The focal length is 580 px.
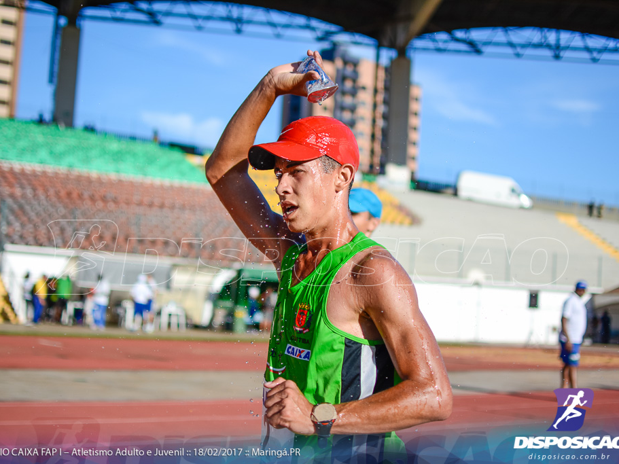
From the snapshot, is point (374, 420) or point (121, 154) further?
point (121, 154)

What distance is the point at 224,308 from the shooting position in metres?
16.3

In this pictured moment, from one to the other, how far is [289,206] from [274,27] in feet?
80.9

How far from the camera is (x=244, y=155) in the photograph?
2095 mm

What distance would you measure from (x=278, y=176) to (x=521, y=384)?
10.1 m

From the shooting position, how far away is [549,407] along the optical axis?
325 inches

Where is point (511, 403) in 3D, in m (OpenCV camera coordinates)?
(2.87, 2.44, 8.31)

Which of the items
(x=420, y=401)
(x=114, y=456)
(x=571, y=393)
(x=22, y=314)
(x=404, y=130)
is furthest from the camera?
(x=404, y=130)

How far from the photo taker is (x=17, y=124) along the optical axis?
2523 centimetres

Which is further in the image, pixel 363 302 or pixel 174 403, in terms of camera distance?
pixel 174 403

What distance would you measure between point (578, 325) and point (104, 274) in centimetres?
1235

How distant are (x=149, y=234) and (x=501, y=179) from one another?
2542 centimetres

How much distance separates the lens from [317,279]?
1736 millimetres

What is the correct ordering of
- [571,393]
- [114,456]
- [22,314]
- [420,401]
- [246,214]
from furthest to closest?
[22,314] → [571,393] → [114,456] → [246,214] → [420,401]

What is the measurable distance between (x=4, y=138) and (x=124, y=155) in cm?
480

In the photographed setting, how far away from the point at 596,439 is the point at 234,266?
11.7 metres

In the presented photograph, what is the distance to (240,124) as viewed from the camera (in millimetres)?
2036

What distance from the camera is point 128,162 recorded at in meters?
24.9

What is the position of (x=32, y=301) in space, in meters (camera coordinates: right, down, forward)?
(-7.32, 1.85, 15.20)

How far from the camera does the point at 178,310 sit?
1670 cm

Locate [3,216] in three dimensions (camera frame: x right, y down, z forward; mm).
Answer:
(-8269, -423, 15511)

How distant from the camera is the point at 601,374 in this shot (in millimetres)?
12601

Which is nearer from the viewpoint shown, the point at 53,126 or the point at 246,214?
the point at 246,214
